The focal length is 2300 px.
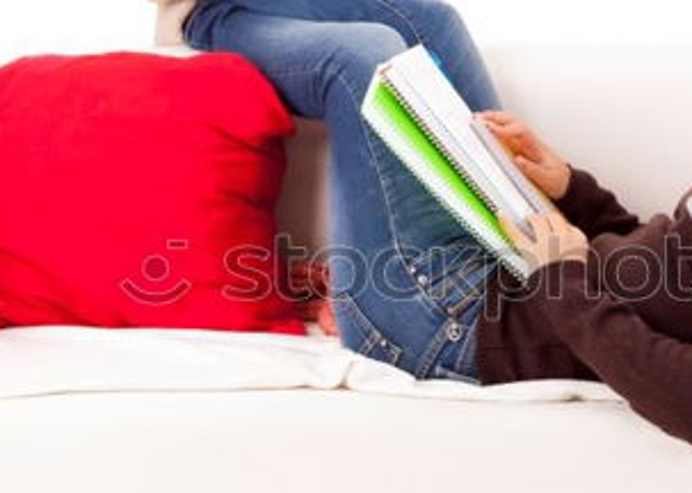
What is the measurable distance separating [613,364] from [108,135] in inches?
39.0

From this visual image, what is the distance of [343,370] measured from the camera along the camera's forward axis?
317cm

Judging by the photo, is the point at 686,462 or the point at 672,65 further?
the point at 672,65

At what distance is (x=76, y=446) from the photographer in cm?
308

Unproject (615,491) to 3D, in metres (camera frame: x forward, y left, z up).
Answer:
(3.03, -0.36, -0.33)

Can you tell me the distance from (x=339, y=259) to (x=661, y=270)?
1.73ft

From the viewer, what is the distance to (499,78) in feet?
12.5

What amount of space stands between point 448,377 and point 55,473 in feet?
1.89

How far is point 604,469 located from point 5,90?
1.23 metres

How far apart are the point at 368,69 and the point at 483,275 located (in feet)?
1.34

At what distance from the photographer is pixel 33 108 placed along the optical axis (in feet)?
11.9

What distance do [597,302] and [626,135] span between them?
79 cm

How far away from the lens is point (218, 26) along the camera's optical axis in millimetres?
3767

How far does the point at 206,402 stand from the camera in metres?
3.09

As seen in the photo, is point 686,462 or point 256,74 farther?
point 256,74

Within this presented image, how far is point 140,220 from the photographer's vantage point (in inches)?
141

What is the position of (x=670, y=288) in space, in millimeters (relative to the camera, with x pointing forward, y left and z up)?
(3155, -447, -58)

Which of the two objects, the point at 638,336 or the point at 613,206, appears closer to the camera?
the point at 638,336

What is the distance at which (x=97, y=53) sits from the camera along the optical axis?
12.4 ft

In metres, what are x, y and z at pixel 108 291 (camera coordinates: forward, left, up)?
(3.55, 0.36, -0.07)

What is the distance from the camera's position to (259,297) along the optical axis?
3.59 metres
